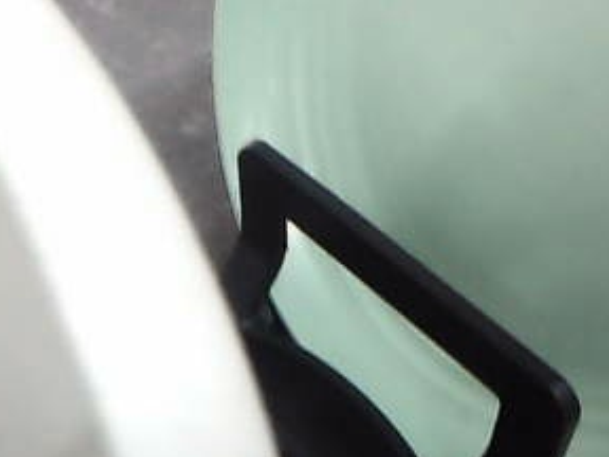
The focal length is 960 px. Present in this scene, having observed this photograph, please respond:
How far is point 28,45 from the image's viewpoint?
3.34 inches

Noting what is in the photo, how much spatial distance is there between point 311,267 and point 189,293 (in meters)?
0.197

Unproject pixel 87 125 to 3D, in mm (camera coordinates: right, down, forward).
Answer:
(-19, -9, 83)

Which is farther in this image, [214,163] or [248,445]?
[214,163]

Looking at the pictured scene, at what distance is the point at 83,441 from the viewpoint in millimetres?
142

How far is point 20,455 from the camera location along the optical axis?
15.9cm

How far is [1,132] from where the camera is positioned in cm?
7.7

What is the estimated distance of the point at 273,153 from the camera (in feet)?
0.811

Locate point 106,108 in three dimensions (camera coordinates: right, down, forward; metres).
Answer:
(-0.018, -0.011, 0.086)

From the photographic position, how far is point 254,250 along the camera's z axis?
0.269 metres

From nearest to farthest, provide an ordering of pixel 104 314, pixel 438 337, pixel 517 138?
pixel 104 314
pixel 438 337
pixel 517 138

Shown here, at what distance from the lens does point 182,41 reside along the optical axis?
411 millimetres

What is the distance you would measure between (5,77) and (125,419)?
0.031 m

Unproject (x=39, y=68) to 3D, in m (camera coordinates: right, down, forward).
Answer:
(-0.023, -0.014, 0.084)

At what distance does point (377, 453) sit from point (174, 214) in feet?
0.574

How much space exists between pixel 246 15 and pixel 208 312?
208 mm

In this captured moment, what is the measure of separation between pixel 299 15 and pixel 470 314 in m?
0.114

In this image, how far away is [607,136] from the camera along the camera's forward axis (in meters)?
0.236

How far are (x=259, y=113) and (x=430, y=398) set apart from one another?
96 mm

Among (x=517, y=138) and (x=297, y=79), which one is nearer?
(x=517, y=138)

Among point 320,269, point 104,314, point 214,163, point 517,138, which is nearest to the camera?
point 104,314

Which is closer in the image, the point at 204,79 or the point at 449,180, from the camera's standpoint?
the point at 449,180

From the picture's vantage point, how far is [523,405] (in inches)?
8.09
